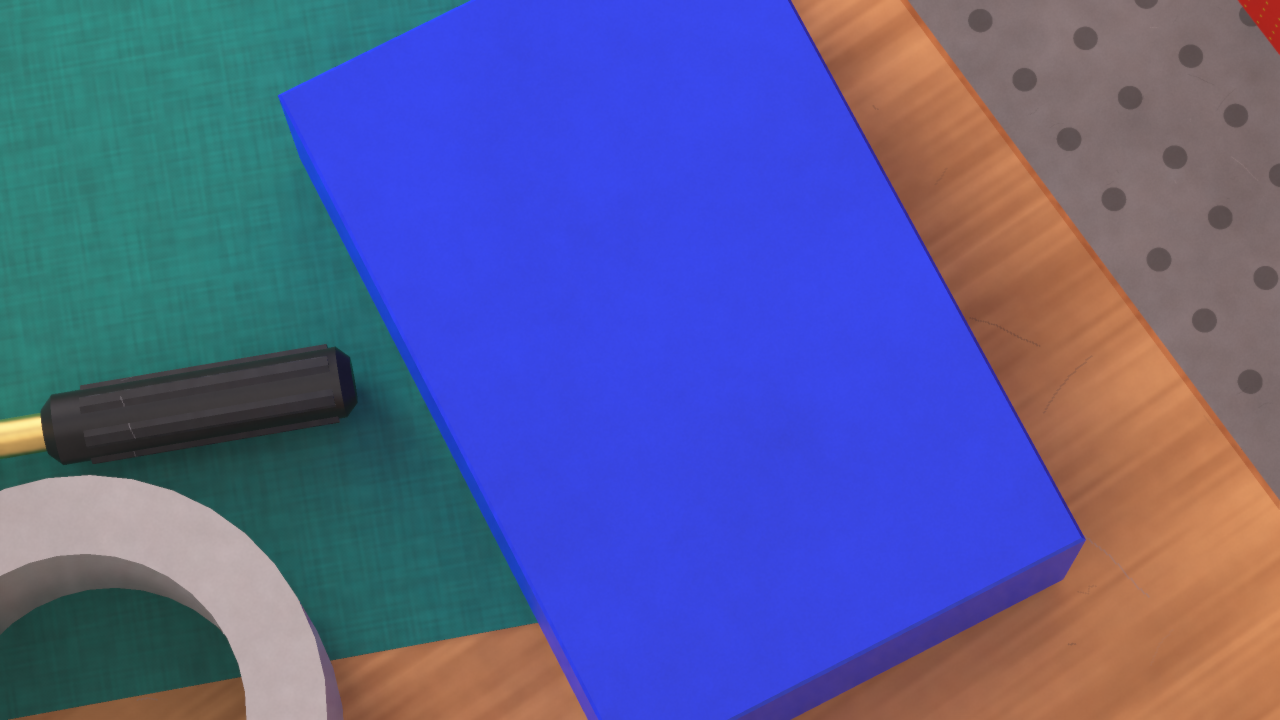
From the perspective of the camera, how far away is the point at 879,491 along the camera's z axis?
895mm

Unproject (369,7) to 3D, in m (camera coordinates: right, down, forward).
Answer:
(-0.067, -0.088, 0.980)

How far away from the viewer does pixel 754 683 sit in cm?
88.6

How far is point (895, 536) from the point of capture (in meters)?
0.893

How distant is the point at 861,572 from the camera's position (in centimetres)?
89.1

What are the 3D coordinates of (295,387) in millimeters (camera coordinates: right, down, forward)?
(-82, 7, 941)

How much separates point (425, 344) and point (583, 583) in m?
0.066

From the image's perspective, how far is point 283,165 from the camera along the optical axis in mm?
972

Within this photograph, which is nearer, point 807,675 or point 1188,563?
point 807,675

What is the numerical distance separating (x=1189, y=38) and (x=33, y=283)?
3.063 feet

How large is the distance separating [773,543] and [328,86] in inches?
5.86

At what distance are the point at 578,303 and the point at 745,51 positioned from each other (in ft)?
0.235

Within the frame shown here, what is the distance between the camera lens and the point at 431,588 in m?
0.948

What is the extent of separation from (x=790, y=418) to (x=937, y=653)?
3.20 inches

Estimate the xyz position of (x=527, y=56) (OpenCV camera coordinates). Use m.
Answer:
(-0.026, -0.071, 0.918)

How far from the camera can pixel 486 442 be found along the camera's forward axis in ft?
2.947

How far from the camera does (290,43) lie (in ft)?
3.210

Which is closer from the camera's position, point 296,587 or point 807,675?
point 807,675

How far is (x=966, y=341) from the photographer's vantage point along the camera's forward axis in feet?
2.960

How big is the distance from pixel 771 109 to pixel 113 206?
0.170m
